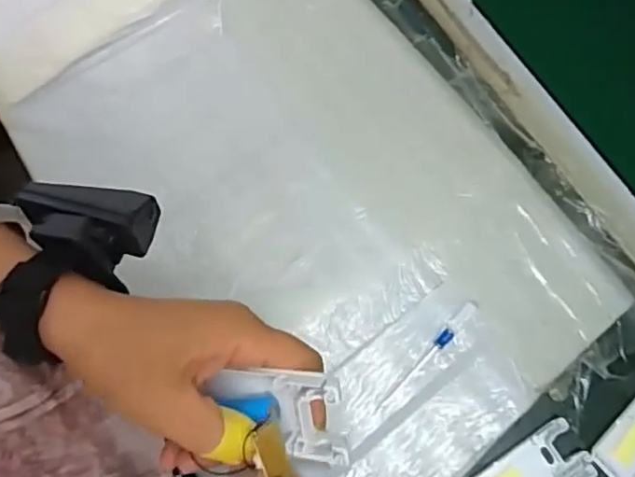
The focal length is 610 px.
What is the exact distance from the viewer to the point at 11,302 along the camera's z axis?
0.294 m

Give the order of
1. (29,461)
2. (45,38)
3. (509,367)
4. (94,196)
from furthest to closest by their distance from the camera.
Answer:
(45,38) > (509,367) > (94,196) > (29,461)

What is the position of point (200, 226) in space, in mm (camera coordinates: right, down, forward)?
(-106, -14, 552)

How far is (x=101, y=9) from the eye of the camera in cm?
58.3

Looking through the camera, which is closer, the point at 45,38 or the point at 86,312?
the point at 86,312

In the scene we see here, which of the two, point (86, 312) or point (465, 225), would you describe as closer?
point (86, 312)

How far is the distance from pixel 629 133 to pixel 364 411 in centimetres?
53.8

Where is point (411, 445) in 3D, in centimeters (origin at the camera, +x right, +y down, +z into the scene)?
(7.6, 16.3, 51.2)

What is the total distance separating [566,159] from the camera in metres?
0.551

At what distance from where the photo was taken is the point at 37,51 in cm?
57.9

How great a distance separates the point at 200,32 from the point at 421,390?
0.389m

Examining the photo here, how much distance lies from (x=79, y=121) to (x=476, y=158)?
37.5 cm

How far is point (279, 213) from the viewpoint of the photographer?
22.12 inches

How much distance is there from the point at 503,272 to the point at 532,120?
14.5 cm

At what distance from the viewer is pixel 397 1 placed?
579 mm

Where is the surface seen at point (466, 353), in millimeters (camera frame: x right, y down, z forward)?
(125, 93, 523)

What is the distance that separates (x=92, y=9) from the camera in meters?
0.583

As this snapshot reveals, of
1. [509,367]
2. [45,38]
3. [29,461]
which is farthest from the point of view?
[45,38]

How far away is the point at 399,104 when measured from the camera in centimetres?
57.1

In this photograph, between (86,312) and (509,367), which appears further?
(509,367)

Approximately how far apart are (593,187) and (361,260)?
0.221 meters

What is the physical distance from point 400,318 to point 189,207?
0.701 ft

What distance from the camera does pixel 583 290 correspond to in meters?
0.534
